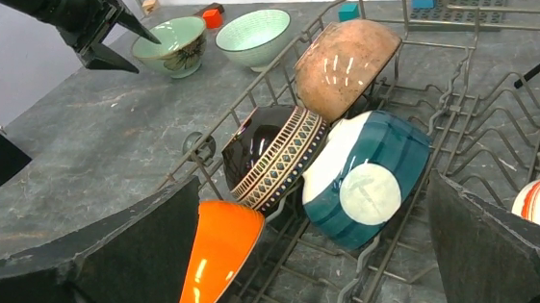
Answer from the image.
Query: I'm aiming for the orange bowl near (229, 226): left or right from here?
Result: Left, judging by the image.
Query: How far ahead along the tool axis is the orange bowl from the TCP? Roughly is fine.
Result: 56 millimeters along the approach axis.
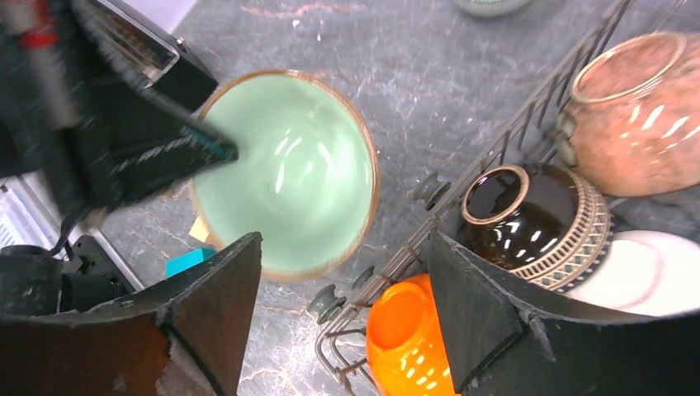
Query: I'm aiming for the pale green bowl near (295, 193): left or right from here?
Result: Left, judging by the image.
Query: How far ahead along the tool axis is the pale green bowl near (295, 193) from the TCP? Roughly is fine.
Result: 70 millimeters along the approach axis.
